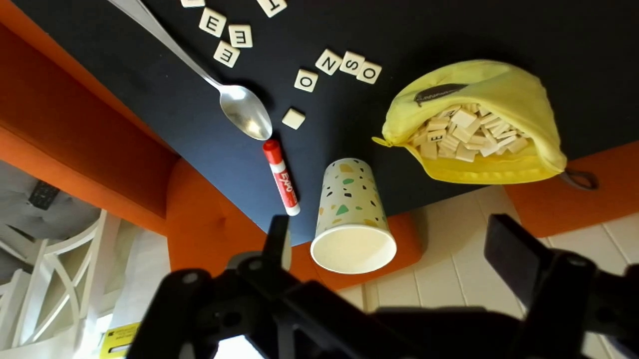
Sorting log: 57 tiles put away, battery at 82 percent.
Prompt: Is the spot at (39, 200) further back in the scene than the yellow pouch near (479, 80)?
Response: yes

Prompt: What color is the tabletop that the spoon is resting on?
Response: Black

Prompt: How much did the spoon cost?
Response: Can't tell from the photo

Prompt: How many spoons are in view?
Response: One

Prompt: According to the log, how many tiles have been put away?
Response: 57 tiles

